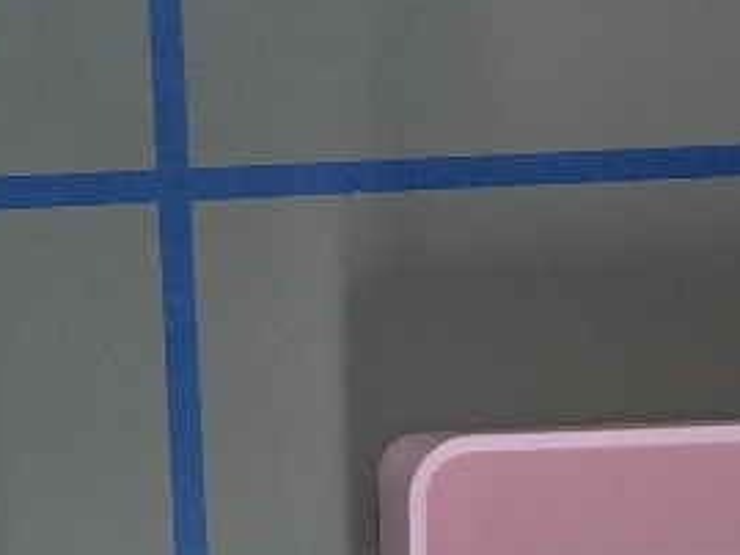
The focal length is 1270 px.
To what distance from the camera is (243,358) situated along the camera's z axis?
1.258 feet

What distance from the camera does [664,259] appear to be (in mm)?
404

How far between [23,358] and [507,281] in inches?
5.87

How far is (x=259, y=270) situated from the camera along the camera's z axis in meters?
0.385

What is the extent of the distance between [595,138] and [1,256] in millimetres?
186

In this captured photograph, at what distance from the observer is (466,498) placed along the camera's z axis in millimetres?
388

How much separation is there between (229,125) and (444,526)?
0.138 meters

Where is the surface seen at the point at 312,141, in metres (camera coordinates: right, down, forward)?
(-0.018, -0.042, 0.389)

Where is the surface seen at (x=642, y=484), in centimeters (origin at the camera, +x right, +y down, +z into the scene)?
(8.3, 6.4, 39.7)

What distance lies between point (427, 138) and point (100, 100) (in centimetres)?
10.0

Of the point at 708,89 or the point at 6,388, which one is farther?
the point at 708,89

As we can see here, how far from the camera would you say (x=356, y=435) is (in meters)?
0.388

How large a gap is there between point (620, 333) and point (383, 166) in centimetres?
9.0

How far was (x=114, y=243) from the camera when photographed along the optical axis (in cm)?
37.8

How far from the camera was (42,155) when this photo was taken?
1.233 feet

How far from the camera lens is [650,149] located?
0.405m

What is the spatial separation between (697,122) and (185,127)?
16.0 centimetres

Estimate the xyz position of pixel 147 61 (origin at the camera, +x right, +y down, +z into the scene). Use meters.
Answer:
(-0.067, -0.065, 0.382)

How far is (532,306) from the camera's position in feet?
1.304

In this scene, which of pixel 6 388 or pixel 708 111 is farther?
pixel 708 111

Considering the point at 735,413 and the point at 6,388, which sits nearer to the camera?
the point at 6,388
